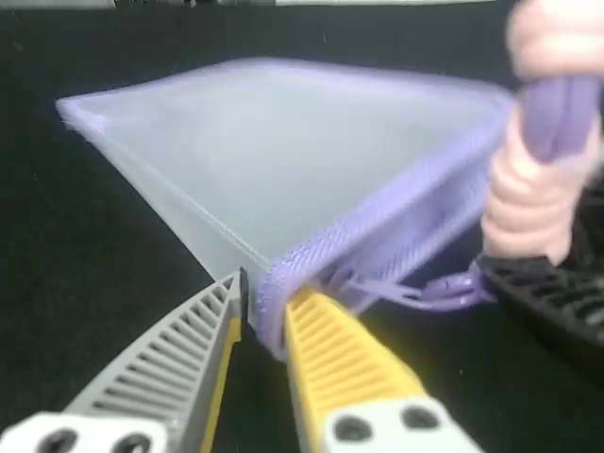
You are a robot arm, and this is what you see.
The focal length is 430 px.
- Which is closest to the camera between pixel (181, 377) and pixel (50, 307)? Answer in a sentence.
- Depth-wise, of pixel (181, 377) and pixel (50, 307), the nearer is pixel (181, 377).
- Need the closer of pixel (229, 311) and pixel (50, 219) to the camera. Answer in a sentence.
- Out of pixel (229, 311) and pixel (50, 219), closest to the camera is pixel (229, 311).
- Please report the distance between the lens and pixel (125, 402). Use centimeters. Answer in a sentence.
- From the lens, pixel (125, 402) is about 7.8 cm away.
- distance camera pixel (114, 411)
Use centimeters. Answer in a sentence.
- The distance between the camera and pixel (114, 411) comes out to 7.7 cm.
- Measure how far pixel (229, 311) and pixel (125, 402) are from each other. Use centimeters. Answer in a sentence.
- As the crow flies, pixel (229, 311) to pixel (125, 402) is 3.6 cm.
